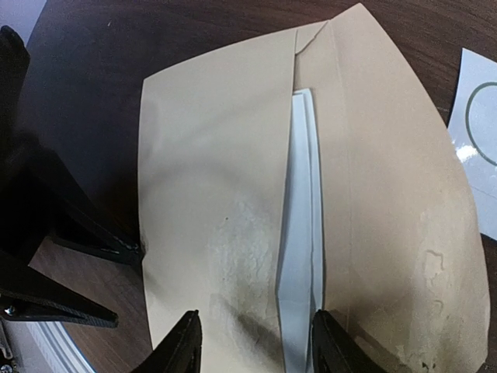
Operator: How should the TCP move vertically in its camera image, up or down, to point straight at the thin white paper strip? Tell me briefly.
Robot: Needs to go up.
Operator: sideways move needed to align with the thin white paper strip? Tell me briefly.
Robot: That's 1.6 centimeters right.
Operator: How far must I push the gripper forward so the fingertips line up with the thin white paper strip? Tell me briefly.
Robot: 2.0 centimeters along the approach axis.
